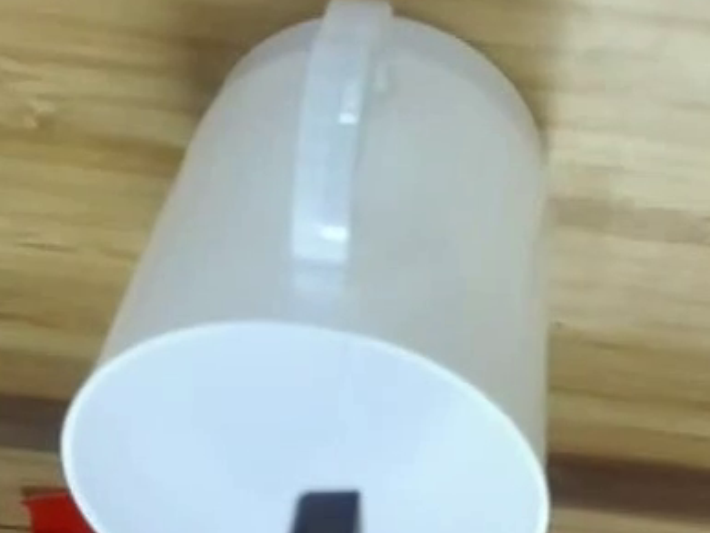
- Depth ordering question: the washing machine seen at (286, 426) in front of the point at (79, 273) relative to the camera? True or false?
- There isn't a washing machine in this view.
